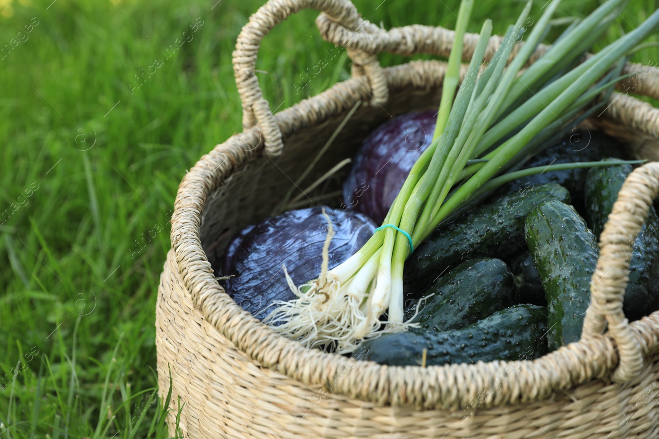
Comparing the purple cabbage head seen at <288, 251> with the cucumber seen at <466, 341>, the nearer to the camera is the cucumber.
